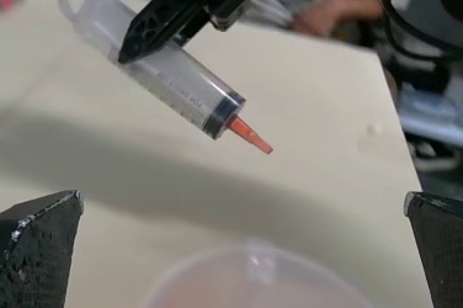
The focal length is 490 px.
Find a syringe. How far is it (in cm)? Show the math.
Position in the image: (170, 74)
Edge pixels: (150, 91), (183, 50)
Span in pixels = √((183 − 150)² + (91 − 50)²) = 53 px
True span ≈ 3.4 cm
Distance from the camera = focal length × true span / span in pixels = 490 × 3.4 / 53 = 31.4 cm
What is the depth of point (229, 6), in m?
0.308
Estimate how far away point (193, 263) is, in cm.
19.2
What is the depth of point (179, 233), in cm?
33.0
